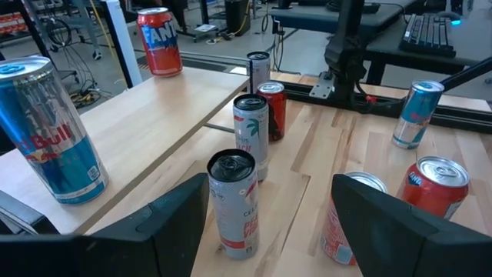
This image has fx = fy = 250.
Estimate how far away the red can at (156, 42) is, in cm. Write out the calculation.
True size ≈ 6.4 cm
Edge pixels: (144, 46), (177, 37)
Apparent size = √((177 − 144)² + (46 − 37)²) = 34 px
Distance from the camera = focal length × true size / apparent size = 250 × 6.4 / 34 = 47.1 cm
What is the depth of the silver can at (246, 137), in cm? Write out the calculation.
True size ≈ 5.3 cm
Edge pixels: (235, 137), (267, 137)
Apparent size = 267 − 235 = 32 px
Distance from the camera = focal length × true size / apparent size = 250 × 5.3 / 32 = 41.4 cm
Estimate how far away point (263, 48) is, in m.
3.67
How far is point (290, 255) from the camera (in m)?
0.35
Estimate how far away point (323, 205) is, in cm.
41.8
